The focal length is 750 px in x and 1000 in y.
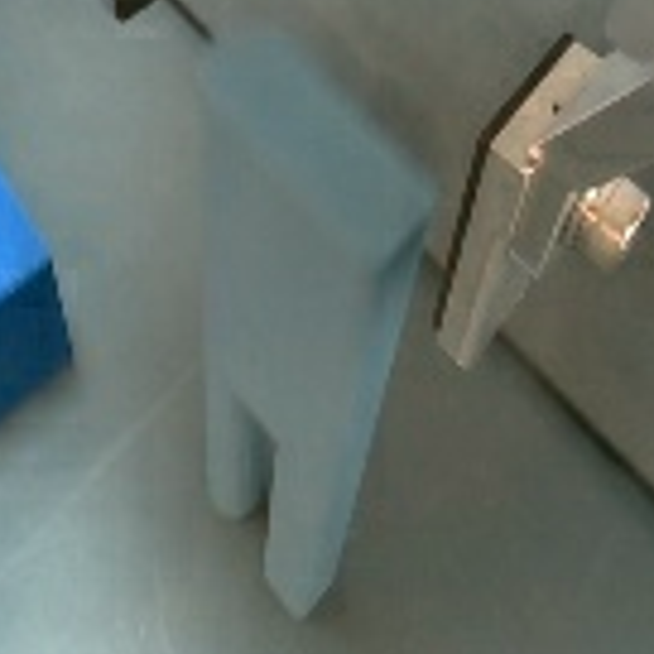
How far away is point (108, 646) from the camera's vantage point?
0.805ft

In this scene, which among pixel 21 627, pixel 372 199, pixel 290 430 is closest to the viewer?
pixel 372 199

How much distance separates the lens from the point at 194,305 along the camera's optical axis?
303mm

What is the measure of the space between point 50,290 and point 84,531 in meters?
0.064

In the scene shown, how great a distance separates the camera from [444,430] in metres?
0.295

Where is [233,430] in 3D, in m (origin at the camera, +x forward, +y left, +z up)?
(0.225, 0.028, -0.023)

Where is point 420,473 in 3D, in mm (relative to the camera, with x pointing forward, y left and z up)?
(286, -34, -41)

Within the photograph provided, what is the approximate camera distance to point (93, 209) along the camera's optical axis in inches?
12.49

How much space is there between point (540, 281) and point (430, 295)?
4.5 centimetres

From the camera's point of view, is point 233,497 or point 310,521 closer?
point 310,521

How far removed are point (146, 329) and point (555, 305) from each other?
6.28 inches

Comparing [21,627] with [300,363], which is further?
[21,627]

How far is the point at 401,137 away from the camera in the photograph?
1.053 ft

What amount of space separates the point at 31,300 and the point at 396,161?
15.7 cm

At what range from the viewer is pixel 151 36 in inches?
14.41

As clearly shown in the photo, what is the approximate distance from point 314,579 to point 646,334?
14.0 cm

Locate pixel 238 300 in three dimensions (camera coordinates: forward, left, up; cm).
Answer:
(17.6, 2.1, 0.5)

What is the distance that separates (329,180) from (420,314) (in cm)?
18.0

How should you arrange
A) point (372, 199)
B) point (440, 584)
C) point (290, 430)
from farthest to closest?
point (440, 584), point (290, 430), point (372, 199)

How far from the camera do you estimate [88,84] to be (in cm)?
34.8

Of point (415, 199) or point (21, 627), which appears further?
point (21, 627)

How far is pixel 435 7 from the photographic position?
1.020 ft

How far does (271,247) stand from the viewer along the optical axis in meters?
0.153
